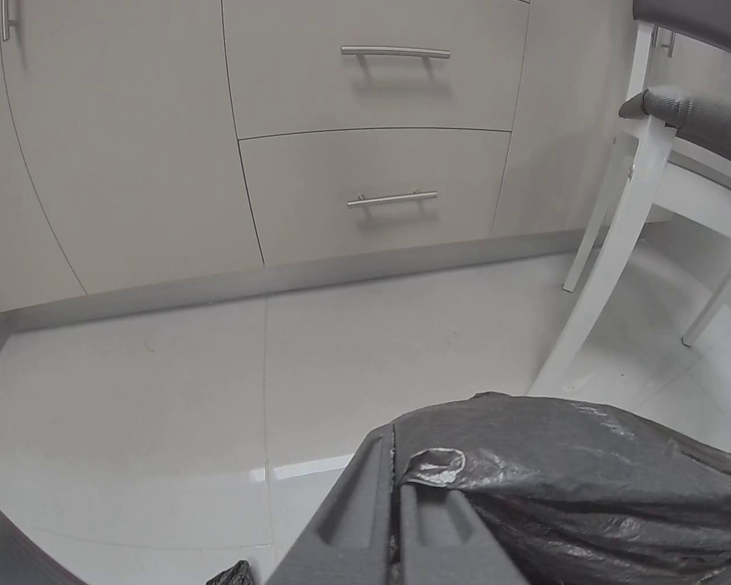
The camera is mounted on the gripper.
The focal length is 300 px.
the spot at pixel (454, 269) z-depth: 70cm
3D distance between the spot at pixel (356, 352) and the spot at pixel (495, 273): 40cm
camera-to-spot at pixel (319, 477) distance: 35cm
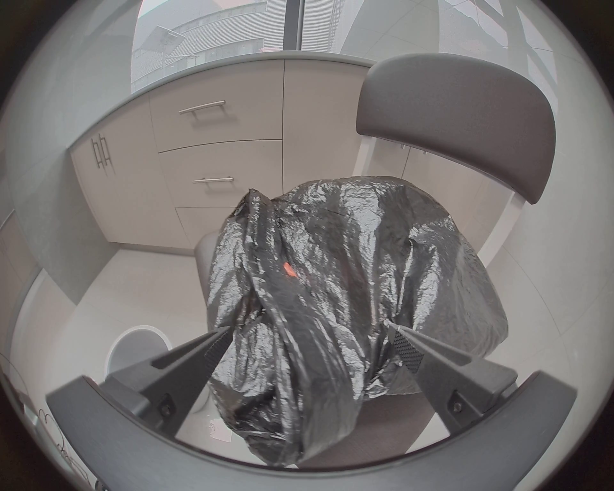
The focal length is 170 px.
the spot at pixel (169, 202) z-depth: 53cm
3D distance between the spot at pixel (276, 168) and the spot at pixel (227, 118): 21cm
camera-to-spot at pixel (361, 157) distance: 37cm
